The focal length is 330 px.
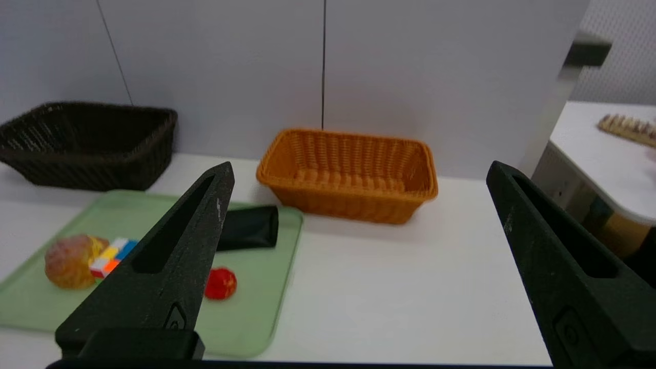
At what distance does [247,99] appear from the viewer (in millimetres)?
656

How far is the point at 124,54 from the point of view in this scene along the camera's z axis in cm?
62.6

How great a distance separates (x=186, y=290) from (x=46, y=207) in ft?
2.17

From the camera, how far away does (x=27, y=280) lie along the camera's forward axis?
44.6cm

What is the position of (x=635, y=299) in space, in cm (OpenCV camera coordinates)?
(6.2, 2.3, 6.7)

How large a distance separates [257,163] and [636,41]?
1310 mm

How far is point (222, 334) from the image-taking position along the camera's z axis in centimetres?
39.7

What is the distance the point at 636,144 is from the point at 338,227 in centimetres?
82.5

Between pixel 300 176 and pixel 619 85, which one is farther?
pixel 619 85

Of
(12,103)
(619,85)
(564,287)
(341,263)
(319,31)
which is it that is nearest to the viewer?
(564,287)

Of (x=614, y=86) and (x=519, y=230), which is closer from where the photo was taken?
(x=519, y=230)

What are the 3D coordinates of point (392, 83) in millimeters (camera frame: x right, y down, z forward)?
(113, -187, 604)

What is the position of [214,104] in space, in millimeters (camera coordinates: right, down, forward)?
(-234, -167, 671)

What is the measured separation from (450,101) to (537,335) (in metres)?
0.40

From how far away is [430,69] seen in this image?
1.907 ft

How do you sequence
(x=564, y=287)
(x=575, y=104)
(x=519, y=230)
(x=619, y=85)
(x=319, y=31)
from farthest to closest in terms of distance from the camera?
1. (x=619, y=85)
2. (x=575, y=104)
3. (x=319, y=31)
4. (x=519, y=230)
5. (x=564, y=287)

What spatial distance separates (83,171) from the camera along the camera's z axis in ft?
1.91

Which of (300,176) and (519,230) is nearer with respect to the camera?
(519,230)

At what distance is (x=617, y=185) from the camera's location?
2.243 feet

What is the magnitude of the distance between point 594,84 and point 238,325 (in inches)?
56.39

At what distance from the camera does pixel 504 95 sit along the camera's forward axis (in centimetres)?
59.4

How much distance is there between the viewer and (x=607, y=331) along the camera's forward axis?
6.3 cm

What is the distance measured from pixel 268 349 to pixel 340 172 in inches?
14.85
